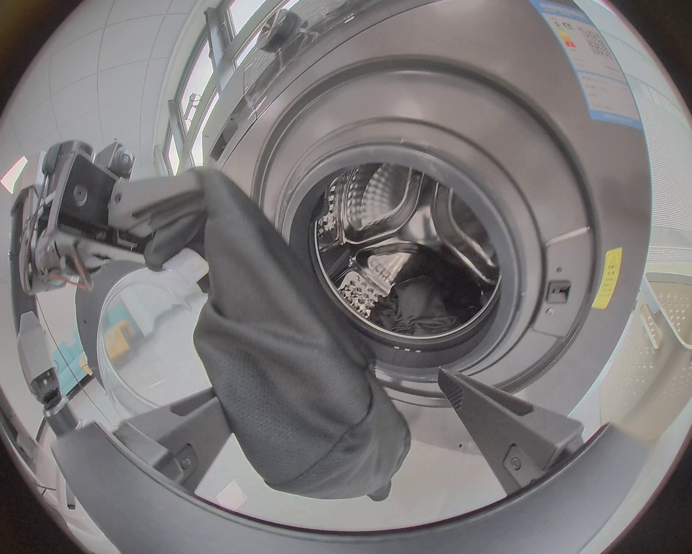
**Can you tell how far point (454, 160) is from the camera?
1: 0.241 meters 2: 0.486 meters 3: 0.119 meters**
3

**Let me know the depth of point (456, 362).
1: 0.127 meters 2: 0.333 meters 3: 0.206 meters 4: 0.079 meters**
3

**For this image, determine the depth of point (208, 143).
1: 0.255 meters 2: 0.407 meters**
1

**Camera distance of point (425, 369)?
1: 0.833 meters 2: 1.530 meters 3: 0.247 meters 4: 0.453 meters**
3

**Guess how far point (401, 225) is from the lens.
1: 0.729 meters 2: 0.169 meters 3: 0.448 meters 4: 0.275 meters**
3

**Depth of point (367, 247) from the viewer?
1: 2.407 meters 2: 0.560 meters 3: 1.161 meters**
2

